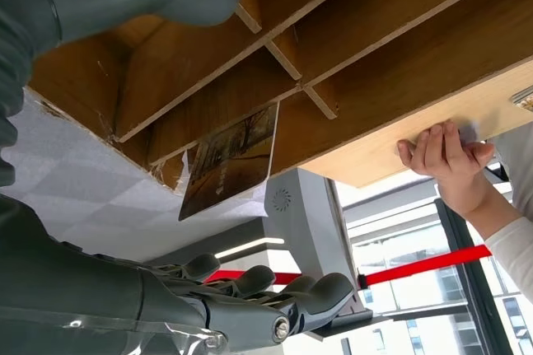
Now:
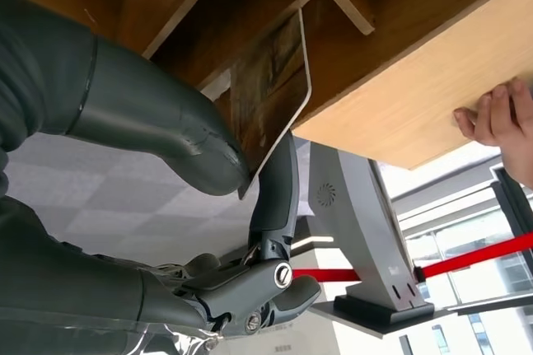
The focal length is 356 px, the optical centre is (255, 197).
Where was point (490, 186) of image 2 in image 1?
[433, 202]
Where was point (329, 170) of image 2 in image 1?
[287, 179]
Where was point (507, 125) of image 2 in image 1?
[438, 160]
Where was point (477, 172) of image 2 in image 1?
[423, 188]
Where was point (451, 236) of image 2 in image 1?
[395, 246]
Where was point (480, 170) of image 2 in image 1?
[426, 186]
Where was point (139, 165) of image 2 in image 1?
[96, 154]
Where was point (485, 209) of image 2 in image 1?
[428, 223]
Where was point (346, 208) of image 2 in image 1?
[300, 215]
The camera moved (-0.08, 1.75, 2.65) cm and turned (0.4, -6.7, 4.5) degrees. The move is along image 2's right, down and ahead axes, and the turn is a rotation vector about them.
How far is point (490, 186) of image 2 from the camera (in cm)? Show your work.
In image 1: (433, 202)
Lens distortion: small
Corrected for the turn = (433, 202) rotated by (-0.4, 6.7, -4.5) degrees = (488, 188)
Shift in x = 488 - 490 = -2 px, too small to triangulate
Depth by eye ~ 344.6 cm
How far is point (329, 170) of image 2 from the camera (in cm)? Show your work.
In image 1: (287, 179)
Lens distortion: small
Corrected for the turn = (287, 179) rotated by (-0.4, 6.7, -4.5) degrees = (328, 177)
Shift in y = 177 - 170 = 7 px, too small to triangulate
Depth by eye ~ 144.0 cm
